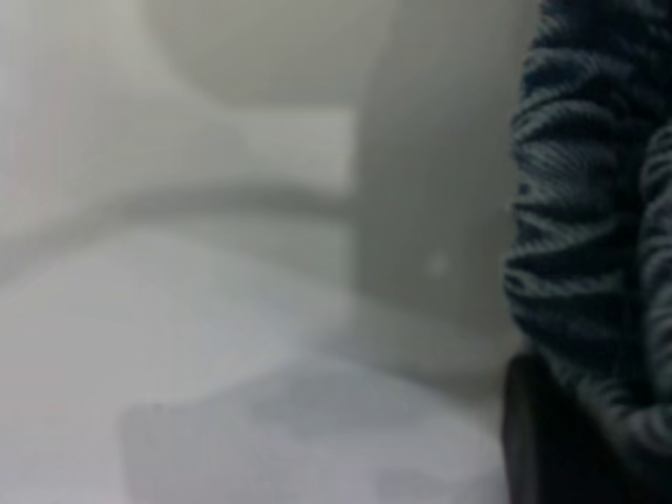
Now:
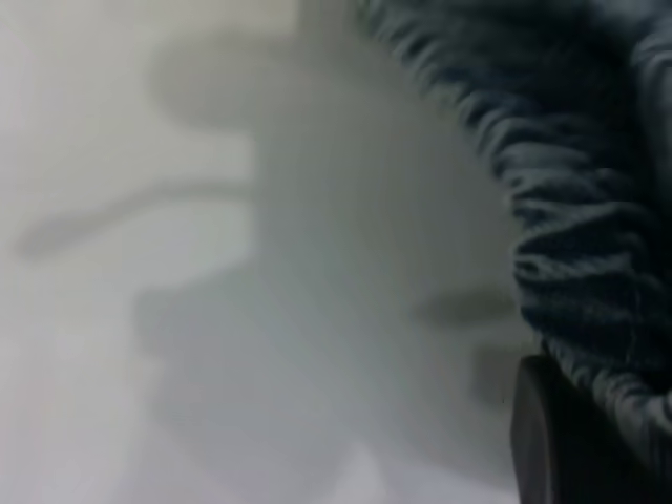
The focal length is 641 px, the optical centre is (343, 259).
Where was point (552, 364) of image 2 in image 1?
on the gripper
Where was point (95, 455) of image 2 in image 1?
out of view
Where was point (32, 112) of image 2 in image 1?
out of view
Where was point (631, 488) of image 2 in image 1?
on the gripper
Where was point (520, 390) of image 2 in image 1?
on the gripper
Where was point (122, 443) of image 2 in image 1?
out of view
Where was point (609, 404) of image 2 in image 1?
on the gripper
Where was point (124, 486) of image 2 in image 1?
out of view
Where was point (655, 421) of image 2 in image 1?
on the gripper
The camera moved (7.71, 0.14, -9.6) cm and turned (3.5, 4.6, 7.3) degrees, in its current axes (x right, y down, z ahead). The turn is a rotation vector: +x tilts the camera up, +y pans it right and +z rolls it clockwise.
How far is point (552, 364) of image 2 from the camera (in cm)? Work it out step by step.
Same point in image 1: it moves with the camera, so can't triangulate
Depth by eye: about 12.2 cm
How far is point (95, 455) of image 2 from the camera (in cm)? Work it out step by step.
Same point in image 1: out of view, so can't triangulate
Depth by eye: about 19.6 cm
